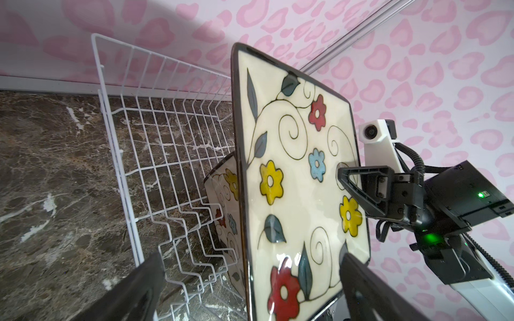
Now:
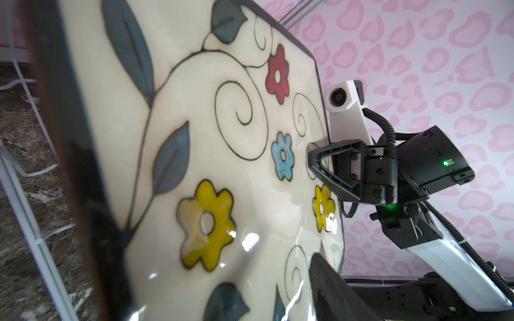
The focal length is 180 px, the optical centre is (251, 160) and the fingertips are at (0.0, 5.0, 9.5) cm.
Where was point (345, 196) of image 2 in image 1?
[371, 210]
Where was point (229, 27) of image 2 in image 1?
[290, 88]
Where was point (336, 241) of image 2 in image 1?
[362, 249]
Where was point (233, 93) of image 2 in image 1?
[288, 121]
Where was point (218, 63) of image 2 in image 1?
[282, 105]
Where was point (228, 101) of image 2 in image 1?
[285, 125]
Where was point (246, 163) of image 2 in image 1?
[292, 160]
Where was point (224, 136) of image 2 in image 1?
[281, 142]
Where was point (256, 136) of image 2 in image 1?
[299, 147]
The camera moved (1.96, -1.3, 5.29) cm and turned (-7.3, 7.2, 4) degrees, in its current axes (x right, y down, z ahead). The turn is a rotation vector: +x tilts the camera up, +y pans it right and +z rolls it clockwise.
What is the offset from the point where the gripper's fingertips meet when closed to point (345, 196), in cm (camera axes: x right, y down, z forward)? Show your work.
Same point in image 1: (371, 210)
Lens distortion: small, but non-square pixels can throw off triangulation
Depth by eye ≈ 19.5 cm
Right of the camera ≈ 10.2 cm
Down from the camera ≈ 3.7 cm
Offset = (right, down, depth) - fingertips = (10.2, 3.7, 19.5) - (0.0, 5.0, 9.5) = (10.2, -1.3, 10.0) cm
If I closed now, would that point be between the fingertips? no
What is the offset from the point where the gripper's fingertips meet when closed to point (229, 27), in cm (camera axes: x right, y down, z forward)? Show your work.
Same point in image 1: (290, 88)
Lens distortion: small
Without the rotation = (290, 88) rotated by (7.3, -7.2, -4) degrees = (262, 59)
Disparity in x = 262 - 229 = 33 px
Pixels from centre = 262 - 251 = 11 px
Depth = (focal length * move right - pixels from centre * move ahead) / disparity = (180 * 1.96 - 11 * 5.29) / 33 = (352.8 - 58.19) / 33 = 294.61 / 33 = 8.9 cm
Right of the camera ≈ -1.1 cm
Down from the camera ≈ -6.2 cm
Offset = (right, down, depth) - fingertips = (-1.1, -6.2, 8.9) - (0.0, 5.0, 9.5) = (-1.1, -11.2, -0.6) cm
If I closed now, would that point be between the fingertips? no
